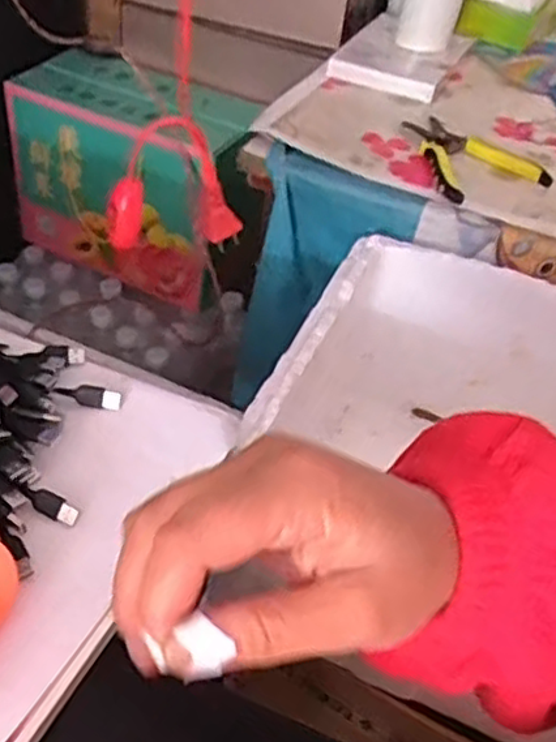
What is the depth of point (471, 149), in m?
0.829
